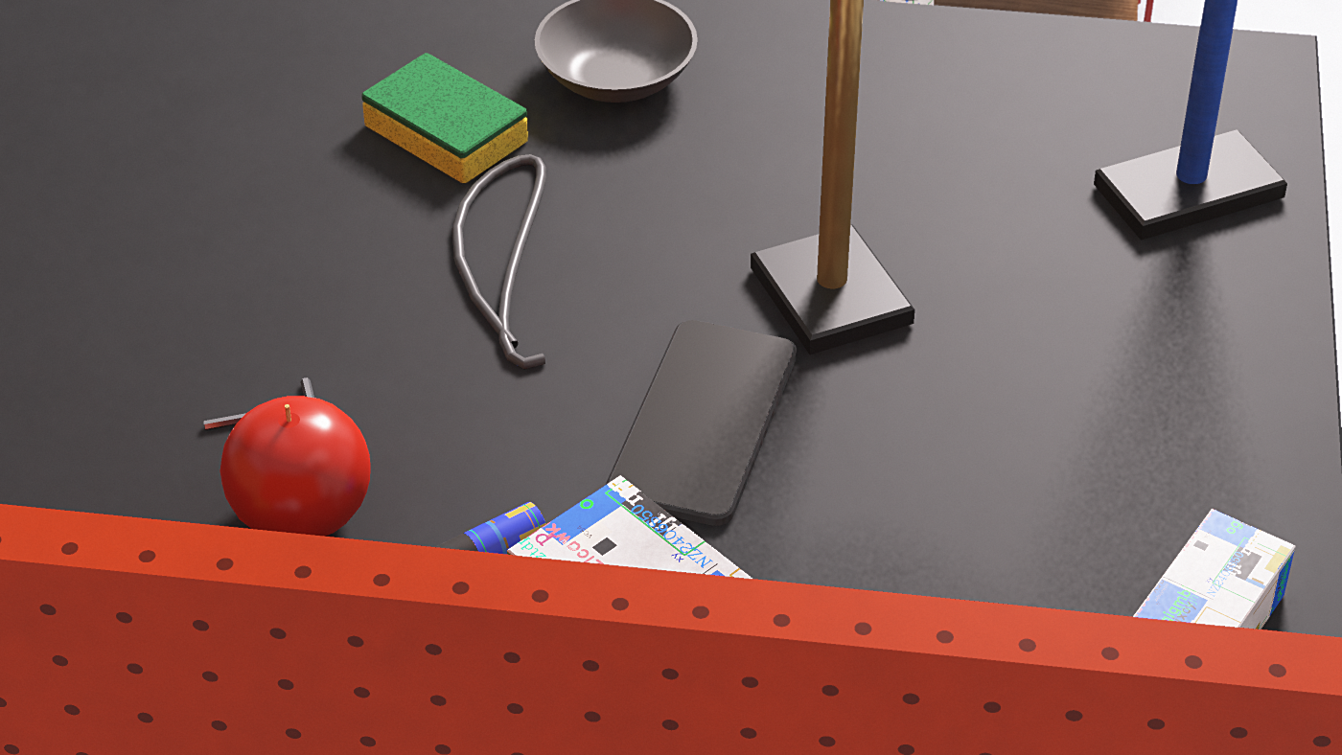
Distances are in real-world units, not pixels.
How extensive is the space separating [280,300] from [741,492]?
30.7 cm

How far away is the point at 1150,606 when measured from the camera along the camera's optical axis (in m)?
1.34

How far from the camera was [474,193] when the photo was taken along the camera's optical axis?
1.63 m

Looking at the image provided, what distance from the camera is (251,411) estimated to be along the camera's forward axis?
1.41 metres

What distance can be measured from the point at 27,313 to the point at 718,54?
18.50 inches

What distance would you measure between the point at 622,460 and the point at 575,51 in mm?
368

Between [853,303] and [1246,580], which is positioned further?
[853,303]

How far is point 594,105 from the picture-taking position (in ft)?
5.57

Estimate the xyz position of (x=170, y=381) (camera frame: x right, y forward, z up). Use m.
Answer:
(-0.280, 1.517, -0.002)

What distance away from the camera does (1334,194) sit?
9.760ft

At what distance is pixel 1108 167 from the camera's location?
1630 millimetres

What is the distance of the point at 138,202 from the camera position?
64.17 inches

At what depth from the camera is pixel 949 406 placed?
59.14 inches

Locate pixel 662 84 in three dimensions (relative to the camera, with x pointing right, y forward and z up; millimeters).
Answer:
(-5, 1675, 181)

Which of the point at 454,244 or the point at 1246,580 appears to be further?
the point at 454,244

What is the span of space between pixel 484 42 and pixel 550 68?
0.09 meters

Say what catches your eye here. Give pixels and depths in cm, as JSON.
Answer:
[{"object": "bowl", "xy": [615, 47], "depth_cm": 173.5}]

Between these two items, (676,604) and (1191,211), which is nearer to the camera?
(676,604)
